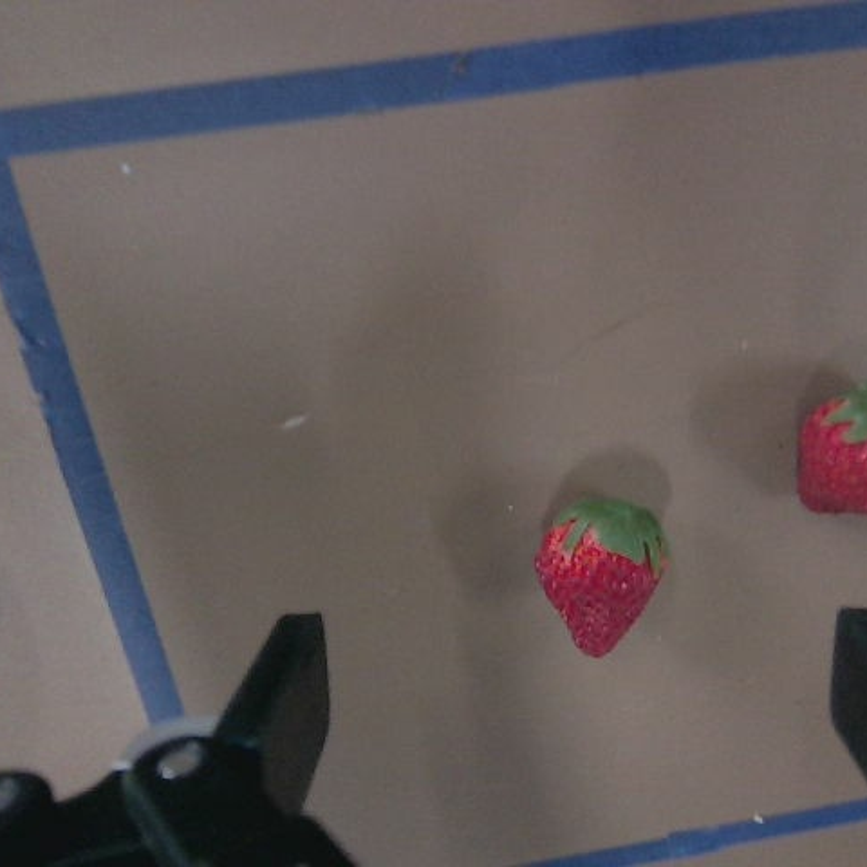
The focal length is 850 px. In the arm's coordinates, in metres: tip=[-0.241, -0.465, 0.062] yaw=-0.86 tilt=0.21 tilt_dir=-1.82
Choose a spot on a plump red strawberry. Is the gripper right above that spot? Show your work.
Plump red strawberry: pixel (600, 560)
Where the gripper would land: (535, 491)
Error right in the picture ≈ 0.012 m
Error up in the picture ≈ -0.006 m
Picture right, in the arm's axes = (cos(yaw), sin(yaw)) = (cos(-0.86), sin(-0.86)) = (0.652, -0.758)
Picture up, in the arm's axes = (-sin(yaw), cos(yaw)) = (0.758, 0.652)
Move = error right × picture right + error up × picture up = 0.012 × (0.652, -0.758) + (-0.006) × (0.758, 0.652) = (0.003, -0.013) m
Target = tip + move = (-0.241, -0.465) + (0.003, -0.013) = (-0.238, -0.478) m
Length of the move = √(0.003² + (-0.013)²) = 0.013 m
Lined up (within 0.02 m)? 0.013 < 0.02, so yes
